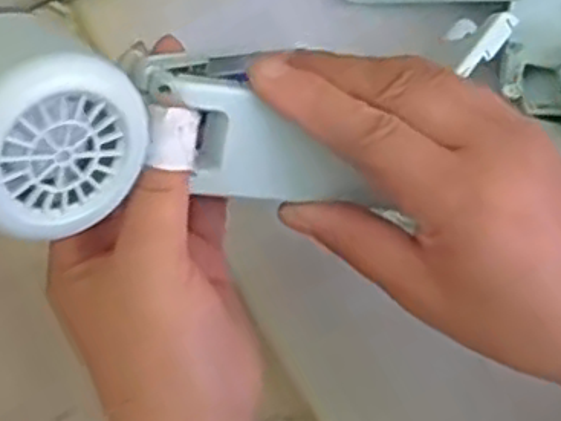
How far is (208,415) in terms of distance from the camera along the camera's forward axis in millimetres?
281

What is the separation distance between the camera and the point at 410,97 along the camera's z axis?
27.2 cm

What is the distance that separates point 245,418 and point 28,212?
0.102 metres

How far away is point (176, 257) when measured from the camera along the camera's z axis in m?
0.274

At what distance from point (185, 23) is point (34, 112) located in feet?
0.798

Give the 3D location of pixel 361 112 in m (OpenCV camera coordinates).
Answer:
(0.025, -0.031, 0.269)

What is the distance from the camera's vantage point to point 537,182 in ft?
0.878

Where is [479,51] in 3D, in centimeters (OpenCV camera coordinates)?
(9.8, -7.9, 42.5)

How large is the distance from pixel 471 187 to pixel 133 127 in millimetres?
102

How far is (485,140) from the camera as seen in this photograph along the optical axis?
26.7cm

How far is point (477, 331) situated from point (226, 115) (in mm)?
107

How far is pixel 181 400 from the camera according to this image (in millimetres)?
276

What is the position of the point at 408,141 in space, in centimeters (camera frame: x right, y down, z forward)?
(3.9, -2.1, 26.3)

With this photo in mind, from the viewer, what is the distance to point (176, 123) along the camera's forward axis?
26.9 cm

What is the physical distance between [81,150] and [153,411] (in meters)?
0.086

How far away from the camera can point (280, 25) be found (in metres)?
0.471

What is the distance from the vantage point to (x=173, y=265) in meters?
0.274

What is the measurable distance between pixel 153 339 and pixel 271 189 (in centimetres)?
6.3
